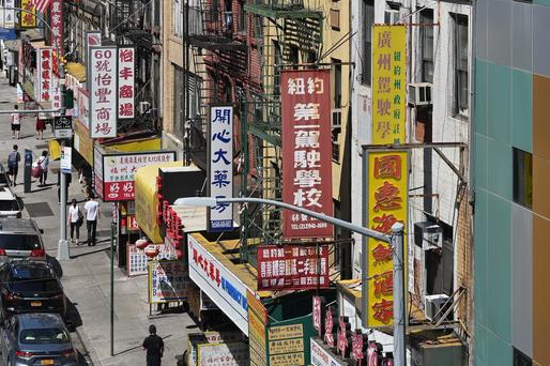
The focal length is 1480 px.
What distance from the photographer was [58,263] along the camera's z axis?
2056 inches

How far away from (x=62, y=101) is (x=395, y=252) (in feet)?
140

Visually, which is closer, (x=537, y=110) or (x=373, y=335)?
(x=537, y=110)

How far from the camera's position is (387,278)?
2764 cm

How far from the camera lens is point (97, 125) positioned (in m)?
53.1

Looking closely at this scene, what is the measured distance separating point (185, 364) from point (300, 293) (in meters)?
5.57

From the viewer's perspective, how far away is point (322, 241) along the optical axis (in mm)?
32743

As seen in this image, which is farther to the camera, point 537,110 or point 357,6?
point 357,6

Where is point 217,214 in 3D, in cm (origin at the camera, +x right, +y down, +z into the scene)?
(-148, 82, 3842)

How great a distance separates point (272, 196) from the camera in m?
37.9

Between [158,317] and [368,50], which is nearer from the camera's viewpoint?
[368,50]

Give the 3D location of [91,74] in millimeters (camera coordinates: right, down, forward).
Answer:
(-6541, -3871, 52811)

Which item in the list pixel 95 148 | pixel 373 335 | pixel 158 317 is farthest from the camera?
pixel 95 148

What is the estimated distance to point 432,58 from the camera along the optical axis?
29271 millimetres

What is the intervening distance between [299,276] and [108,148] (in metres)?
23.7

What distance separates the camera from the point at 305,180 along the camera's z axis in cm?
3194

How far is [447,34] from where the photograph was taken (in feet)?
93.2

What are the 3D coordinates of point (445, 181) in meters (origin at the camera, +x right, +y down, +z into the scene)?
(3.28, -0.03, 28.56)

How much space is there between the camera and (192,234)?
134ft

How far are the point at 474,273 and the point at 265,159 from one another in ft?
38.2

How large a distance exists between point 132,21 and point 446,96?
3474cm

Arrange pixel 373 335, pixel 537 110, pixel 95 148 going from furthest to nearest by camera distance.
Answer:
pixel 95 148 > pixel 373 335 > pixel 537 110

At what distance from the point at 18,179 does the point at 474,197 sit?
146ft
